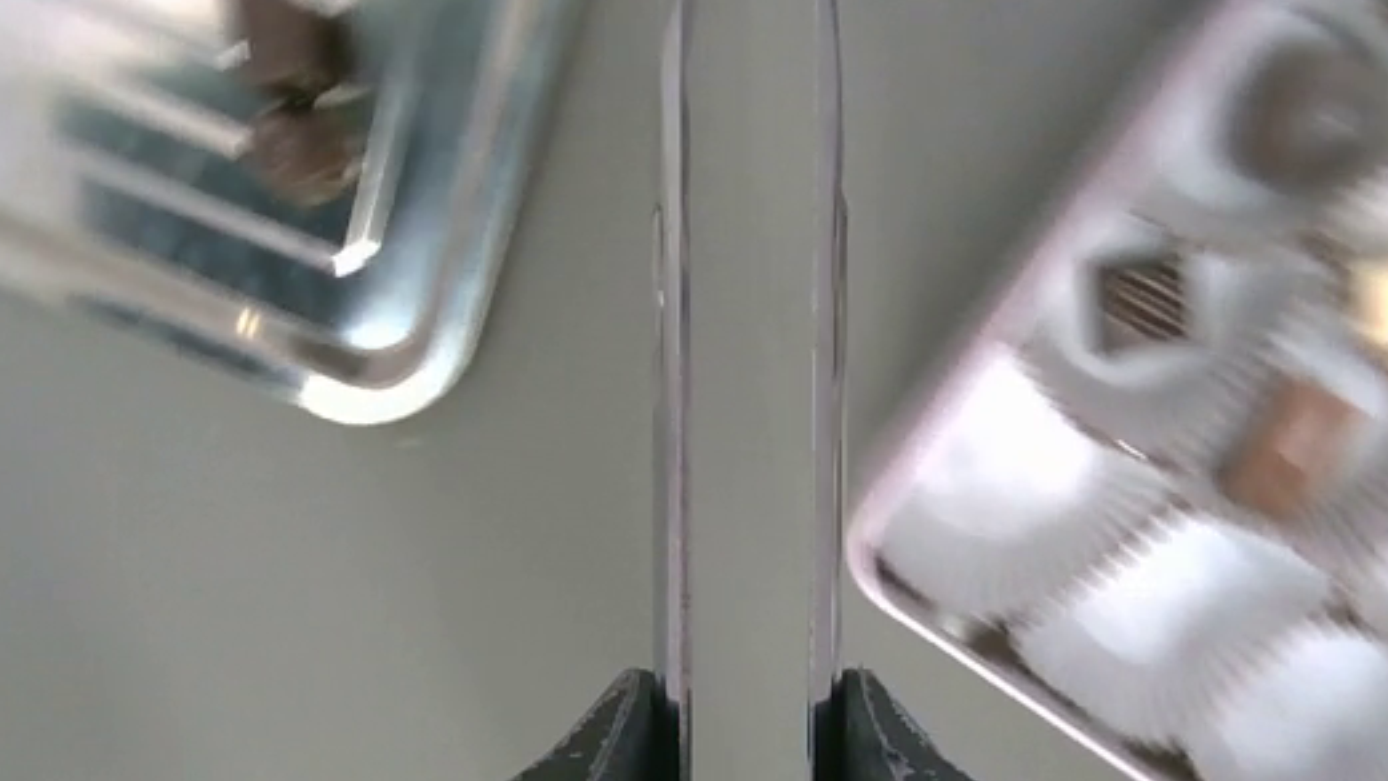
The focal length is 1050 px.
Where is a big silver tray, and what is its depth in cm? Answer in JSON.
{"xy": [89, 107], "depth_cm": 30.7}
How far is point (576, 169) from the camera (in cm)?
29.9
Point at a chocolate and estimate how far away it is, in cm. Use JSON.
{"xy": [1285, 467], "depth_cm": 28.1}
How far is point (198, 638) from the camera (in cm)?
36.2
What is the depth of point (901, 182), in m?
0.291
